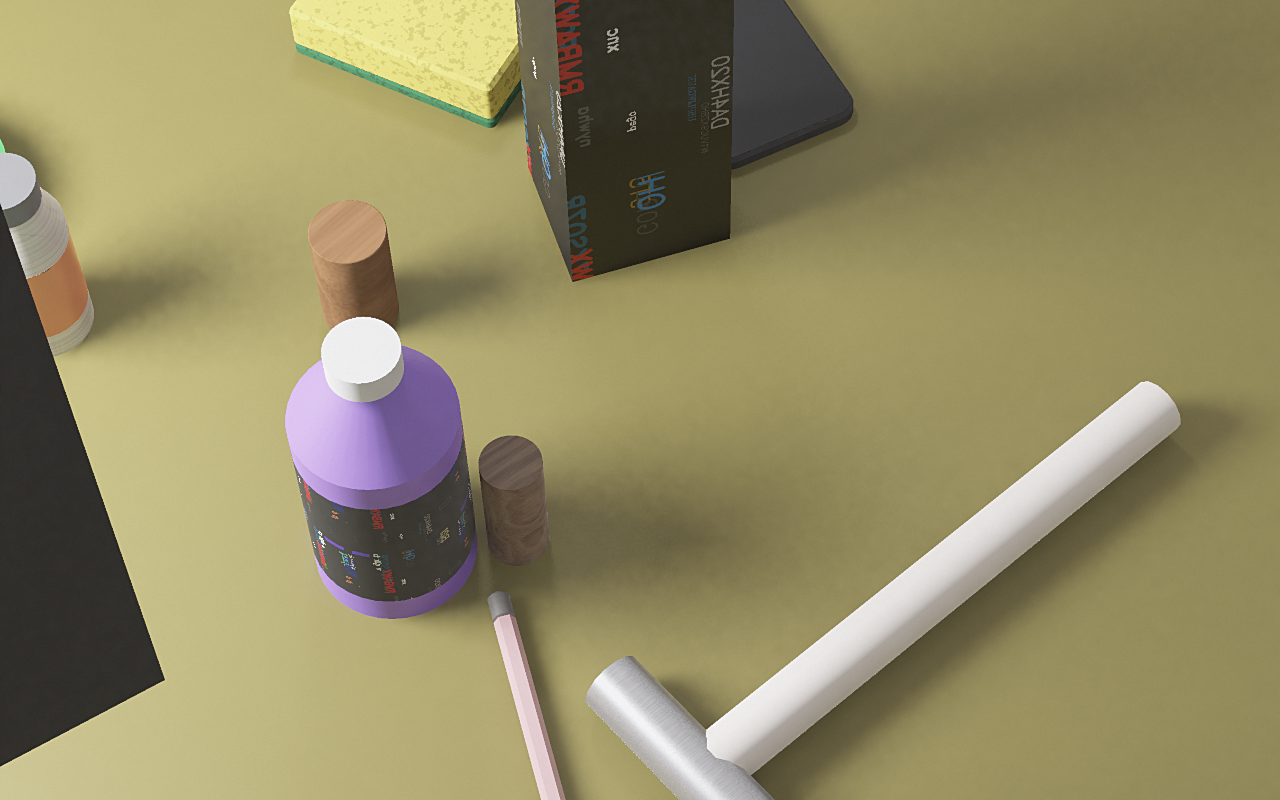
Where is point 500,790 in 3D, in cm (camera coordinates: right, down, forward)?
(-5.6, 15.5, 111.4)

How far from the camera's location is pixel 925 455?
119.6 cm

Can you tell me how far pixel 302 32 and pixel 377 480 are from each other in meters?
0.317

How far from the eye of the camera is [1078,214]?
1.264 m

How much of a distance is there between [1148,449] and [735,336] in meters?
0.186

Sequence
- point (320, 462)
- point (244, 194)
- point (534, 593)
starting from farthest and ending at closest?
point (244, 194)
point (534, 593)
point (320, 462)

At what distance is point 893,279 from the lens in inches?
49.08

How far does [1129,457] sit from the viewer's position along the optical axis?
1173 millimetres

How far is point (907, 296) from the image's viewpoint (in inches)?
48.88

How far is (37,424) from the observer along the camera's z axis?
82.6 centimetres

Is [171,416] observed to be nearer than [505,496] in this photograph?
No

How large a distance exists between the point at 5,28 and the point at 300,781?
0.428 m

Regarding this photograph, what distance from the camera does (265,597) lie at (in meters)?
1.164

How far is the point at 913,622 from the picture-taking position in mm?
1128

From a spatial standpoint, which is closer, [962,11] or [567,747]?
[567,747]

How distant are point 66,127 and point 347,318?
18.6 centimetres

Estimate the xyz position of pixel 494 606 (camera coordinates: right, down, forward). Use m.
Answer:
(-0.060, 0.085, 1.150)
